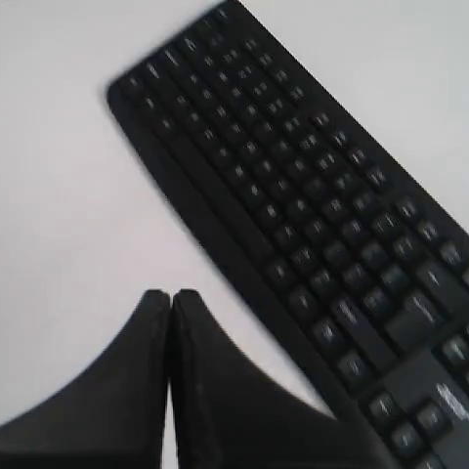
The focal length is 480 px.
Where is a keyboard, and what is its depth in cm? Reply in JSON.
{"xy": [346, 259], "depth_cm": 32.0}
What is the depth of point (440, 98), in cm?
36.7
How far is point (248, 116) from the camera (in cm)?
36.4
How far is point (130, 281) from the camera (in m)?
0.359
